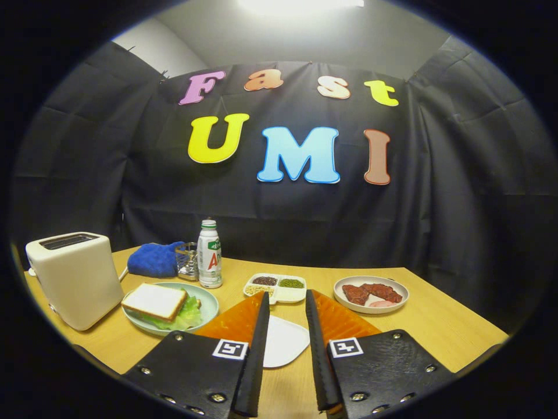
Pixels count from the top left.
Prompt: Please determine how far apart the surface at (239, 187) and the white tray at pixel (283, 340) are. [mm] A rough figure will do. Answer in JSON.
Response: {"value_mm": 696}

Prompt: Please determine how far apart the pale green plate at pixel (210, 302) and the white bottle at pixel (210, 262) are. [mm] A rough figure will do. Answer in JSON.
Response: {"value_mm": 127}

Prompt: Please determine how far apart the blue cloth at pixel (156, 259) and the surface at (257, 350) are. [mm] A rough figure will do. Answer in JSON.
Response: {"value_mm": 543}

Prompt: Please determine how far apart the surface at (338, 218) and the surface at (426, 257) are. [mm] A rough figure will do. Answer in JSON.
Response: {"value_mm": 521}

Prompt: Please determine how far apart the surface at (296, 331) and the surface at (228, 303) are. [mm] A rough figure will do. Answer in JSON.
Response: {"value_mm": 185}

Prompt: What's the depth to the white tray at pixel (283, 340) in mm? A rough figure will do. Answer in JSON.
Response: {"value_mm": 242}

